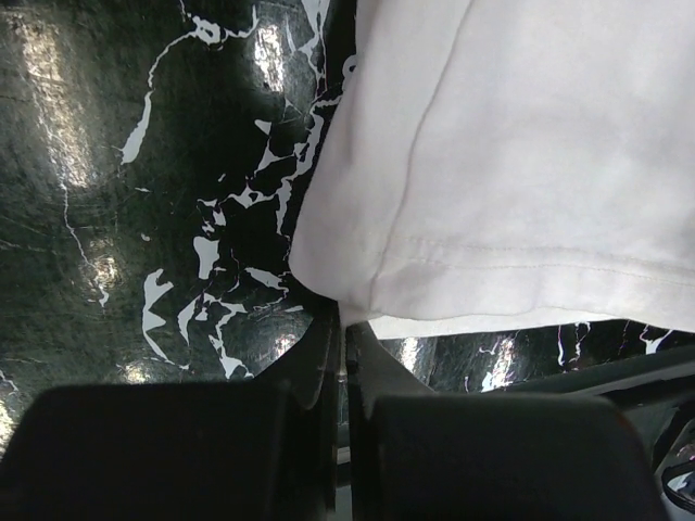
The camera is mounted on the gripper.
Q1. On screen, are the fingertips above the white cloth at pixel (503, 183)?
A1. No.

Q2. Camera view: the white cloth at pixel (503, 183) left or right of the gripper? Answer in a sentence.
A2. Relative to the gripper, the white cloth at pixel (503, 183) is on the right.

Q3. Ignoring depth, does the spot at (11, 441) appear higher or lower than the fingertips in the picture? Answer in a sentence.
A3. The spot at (11, 441) is lower in the picture.

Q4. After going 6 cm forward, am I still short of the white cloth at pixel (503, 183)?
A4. no

